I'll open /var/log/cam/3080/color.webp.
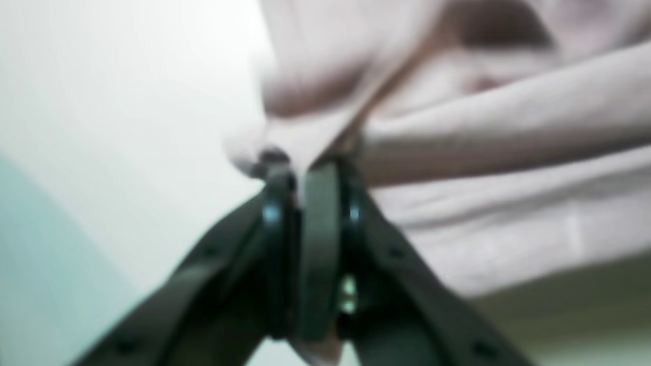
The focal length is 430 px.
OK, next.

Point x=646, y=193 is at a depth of 6.2 inches.
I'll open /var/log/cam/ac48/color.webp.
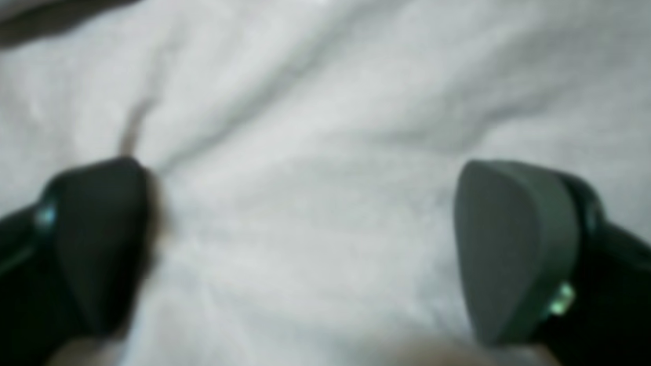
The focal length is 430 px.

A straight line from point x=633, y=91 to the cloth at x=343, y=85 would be 2.8 inches long.
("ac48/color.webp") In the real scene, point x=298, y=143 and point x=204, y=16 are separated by 1.5 inches, point to point.
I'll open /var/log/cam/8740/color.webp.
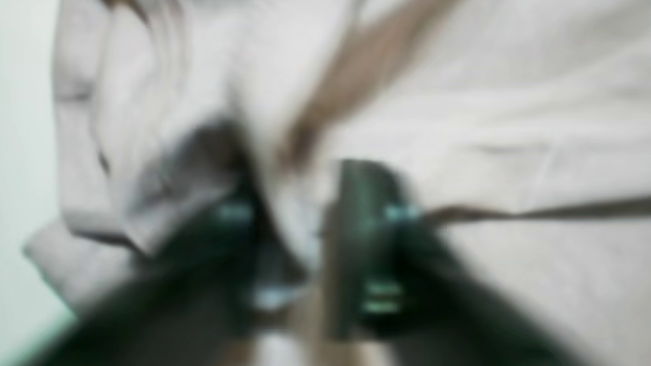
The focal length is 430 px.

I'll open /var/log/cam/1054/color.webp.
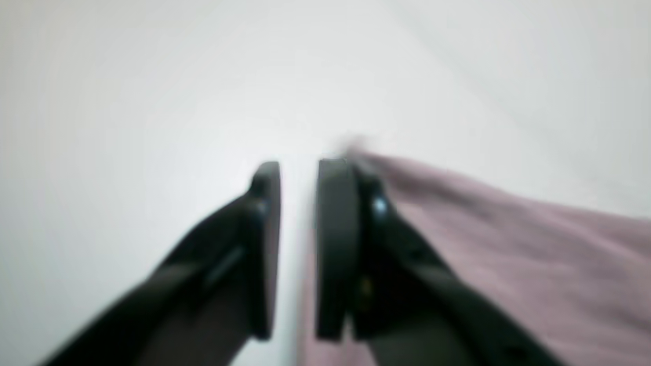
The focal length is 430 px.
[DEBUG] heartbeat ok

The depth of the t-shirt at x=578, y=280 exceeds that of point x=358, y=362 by 2.4 inches.
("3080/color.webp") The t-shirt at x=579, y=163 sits 6.3 inches from the camera.
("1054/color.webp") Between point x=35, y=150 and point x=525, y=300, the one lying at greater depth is point x=525, y=300.
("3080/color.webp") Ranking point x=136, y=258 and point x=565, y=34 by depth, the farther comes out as point x=136, y=258.
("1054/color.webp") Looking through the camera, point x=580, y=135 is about 13.0 inches away.
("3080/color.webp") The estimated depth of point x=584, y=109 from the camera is 6.0 inches.
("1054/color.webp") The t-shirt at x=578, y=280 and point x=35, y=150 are 12.9 inches apart.
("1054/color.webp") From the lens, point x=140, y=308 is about 2.6 inches away.
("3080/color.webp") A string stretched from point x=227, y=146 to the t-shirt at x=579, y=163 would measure 6.1 inches.
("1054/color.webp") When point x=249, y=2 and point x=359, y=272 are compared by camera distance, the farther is point x=249, y=2.
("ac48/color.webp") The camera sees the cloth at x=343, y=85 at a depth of 3.8 inches.
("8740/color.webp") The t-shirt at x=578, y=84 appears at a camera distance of 6.0 inches.
